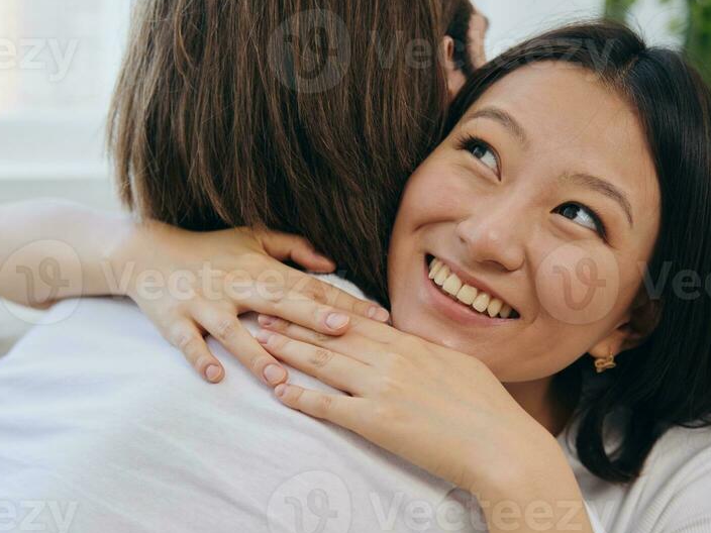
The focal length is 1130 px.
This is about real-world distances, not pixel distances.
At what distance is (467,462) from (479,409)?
57mm

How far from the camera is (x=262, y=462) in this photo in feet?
2.43

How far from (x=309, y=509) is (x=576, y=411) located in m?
0.47

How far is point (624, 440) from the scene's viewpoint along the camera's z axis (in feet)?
3.50

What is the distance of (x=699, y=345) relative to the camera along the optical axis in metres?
1.01

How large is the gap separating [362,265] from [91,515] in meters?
0.33

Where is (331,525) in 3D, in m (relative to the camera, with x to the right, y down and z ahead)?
(-0.02, 0.17, 0.72)

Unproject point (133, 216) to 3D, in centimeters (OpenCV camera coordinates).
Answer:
(-20, -5, 104)

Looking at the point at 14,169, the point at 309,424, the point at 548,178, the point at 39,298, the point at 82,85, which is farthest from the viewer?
the point at 82,85

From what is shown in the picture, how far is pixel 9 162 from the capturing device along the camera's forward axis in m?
1.87

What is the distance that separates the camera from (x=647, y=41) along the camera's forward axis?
1056 millimetres

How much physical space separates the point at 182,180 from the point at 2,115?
1.07 m

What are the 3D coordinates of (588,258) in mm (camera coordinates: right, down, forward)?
(189, -6, 909)

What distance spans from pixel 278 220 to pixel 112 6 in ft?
4.60

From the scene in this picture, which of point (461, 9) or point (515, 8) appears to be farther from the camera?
point (515, 8)

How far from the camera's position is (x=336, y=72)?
2.94 feet

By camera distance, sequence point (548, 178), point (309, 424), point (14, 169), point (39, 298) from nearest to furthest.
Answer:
point (309, 424) < point (548, 178) < point (39, 298) < point (14, 169)

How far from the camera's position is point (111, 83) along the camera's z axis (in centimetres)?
221

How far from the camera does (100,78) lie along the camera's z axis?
7.26 feet

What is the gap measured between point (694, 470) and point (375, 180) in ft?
1.28

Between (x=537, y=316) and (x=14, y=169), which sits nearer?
(x=537, y=316)

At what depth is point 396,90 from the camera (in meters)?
0.94

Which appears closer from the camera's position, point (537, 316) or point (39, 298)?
point (537, 316)
